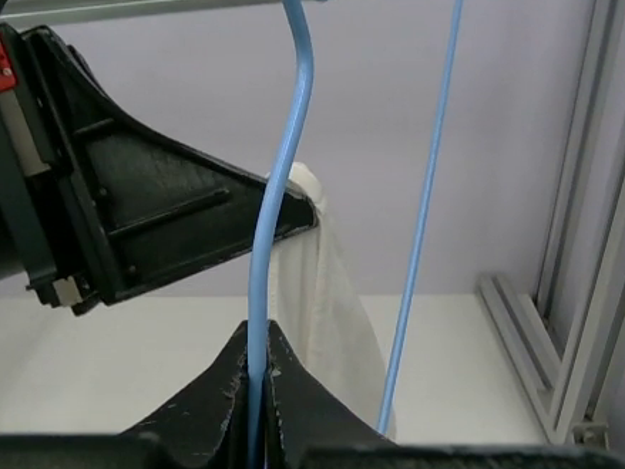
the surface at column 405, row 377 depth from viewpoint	73.9 cm
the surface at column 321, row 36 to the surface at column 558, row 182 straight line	38.3 cm
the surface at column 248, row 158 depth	79.4 cm
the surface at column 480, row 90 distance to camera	73.7 cm
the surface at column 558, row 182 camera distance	79.6 cm
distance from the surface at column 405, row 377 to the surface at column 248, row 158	36.9 cm
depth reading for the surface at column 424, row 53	71.5 cm
